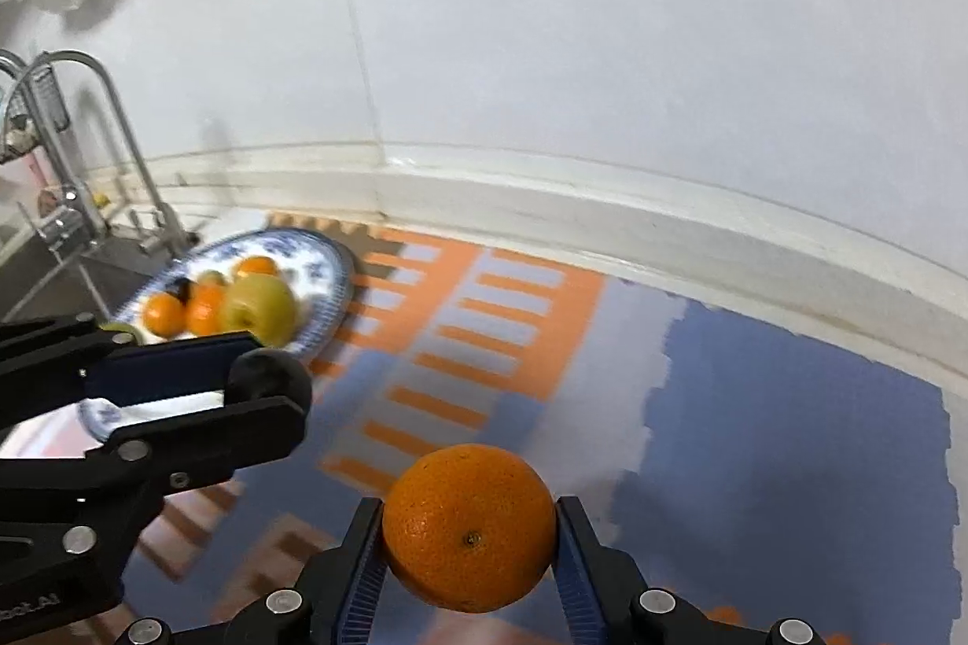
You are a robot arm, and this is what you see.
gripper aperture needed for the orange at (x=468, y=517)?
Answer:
1.6 inches
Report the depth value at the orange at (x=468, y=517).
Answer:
3.9 inches
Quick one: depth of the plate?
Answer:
12.8 inches
